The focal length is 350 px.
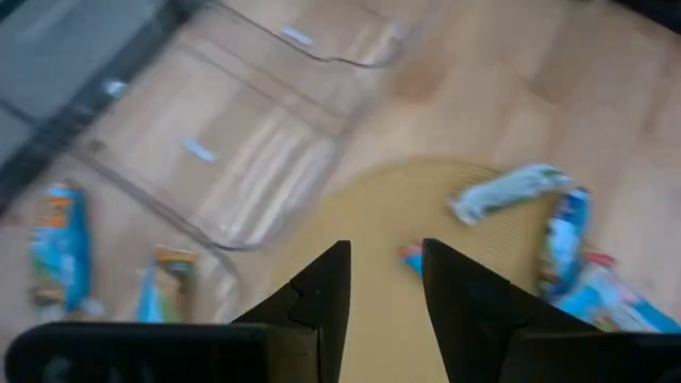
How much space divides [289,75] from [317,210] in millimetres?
161

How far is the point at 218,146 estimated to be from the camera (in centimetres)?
35.9

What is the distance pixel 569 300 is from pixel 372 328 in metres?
0.18

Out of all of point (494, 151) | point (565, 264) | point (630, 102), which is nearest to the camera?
point (565, 264)

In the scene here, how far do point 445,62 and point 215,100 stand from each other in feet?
0.90

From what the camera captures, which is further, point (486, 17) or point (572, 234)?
point (486, 17)

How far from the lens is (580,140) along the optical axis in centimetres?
40.7

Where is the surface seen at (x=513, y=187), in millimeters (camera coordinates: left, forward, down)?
(-175, 354, -8)

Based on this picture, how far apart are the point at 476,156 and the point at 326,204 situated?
17.8 centimetres

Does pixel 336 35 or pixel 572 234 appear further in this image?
pixel 336 35

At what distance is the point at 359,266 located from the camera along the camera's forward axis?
33.8 centimetres

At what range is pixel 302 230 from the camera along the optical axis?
0.34 metres

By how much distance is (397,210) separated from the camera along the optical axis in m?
0.36

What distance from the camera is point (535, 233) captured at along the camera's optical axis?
0.37m

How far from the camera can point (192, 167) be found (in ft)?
1.15

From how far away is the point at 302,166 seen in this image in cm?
36.2

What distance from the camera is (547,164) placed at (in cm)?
36.7

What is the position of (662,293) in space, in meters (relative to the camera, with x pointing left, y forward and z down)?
(-0.340, 0.364, 0.104)

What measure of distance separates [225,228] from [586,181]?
0.40 meters

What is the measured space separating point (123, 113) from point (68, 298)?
187 mm

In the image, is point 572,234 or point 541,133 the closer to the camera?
point 572,234

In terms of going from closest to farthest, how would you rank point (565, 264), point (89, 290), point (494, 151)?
1. point (89, 290)
2. point (565, 264)
3. point (494, 151)

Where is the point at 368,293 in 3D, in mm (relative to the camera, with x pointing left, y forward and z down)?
(-24, 331, 94)
